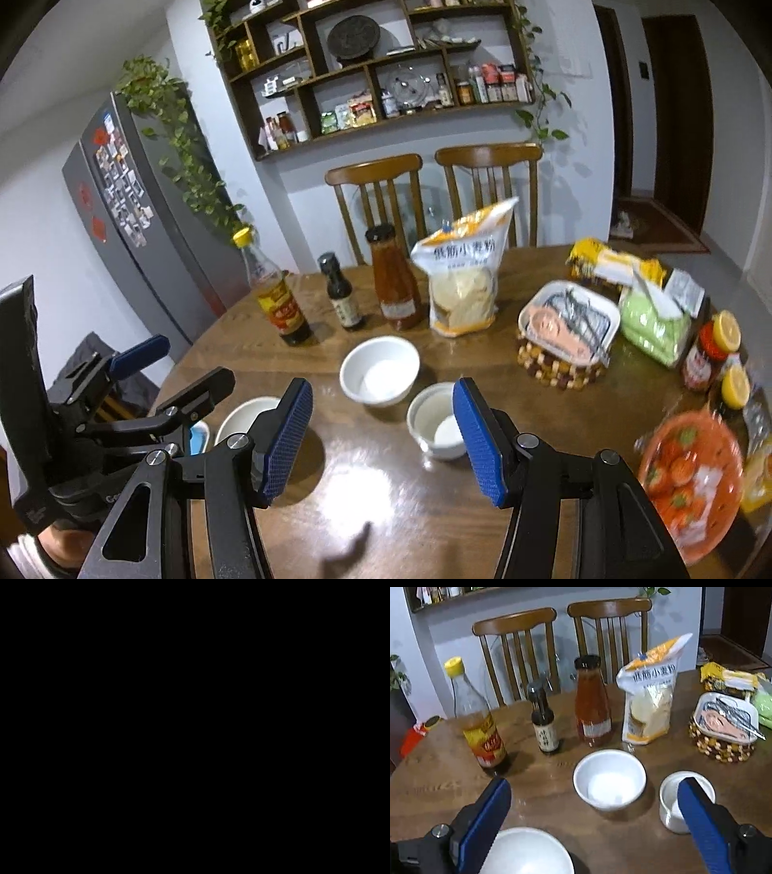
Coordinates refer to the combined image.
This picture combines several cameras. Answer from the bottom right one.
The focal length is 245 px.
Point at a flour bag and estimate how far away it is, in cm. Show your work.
Location: (650, 701)
Edges: (632, 745), (657, 646)
Apparent size = √((657 − 632)² + (745 − 646)²) = 102 px
Real size ≈ 20.8 cm
Distance = focal length × real size / apparent size = 245 × 20.8 / 102 = 50.0 cm
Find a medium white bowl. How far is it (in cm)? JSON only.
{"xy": [609, 784], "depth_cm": 42.7}
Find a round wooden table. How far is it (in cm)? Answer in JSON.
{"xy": [636, 873], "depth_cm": 29.5}
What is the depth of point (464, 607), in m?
1.141
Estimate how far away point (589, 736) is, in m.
0.492
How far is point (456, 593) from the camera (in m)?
0.989
